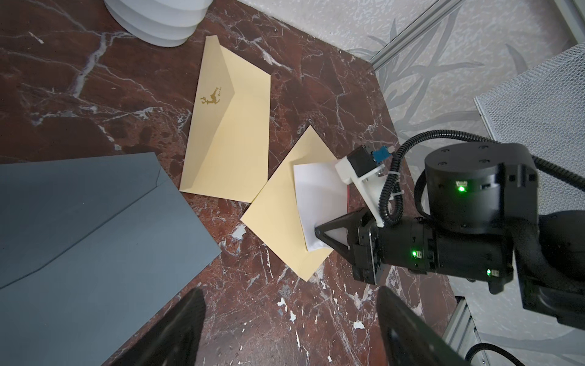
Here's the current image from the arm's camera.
<question>Could you estimate how far the paper located at 271,217 is from the camera, in metres? Roughly is fine.</question>
<answer>Depth: 0.29 metres.</answer>
<question>How wide do my fingers need to spread to hold the cream envelope located at 226,156, in metres? Roughly is fine.</question>
<answer>My estimate is 0.11 metres.</answer>
<question>Order the cream envelope located at 226,156 and the grey envelope located at 106,242 by distance to the camera: which is closest?</question>
<answer>The grey envelope is closer to the camera.</answer>
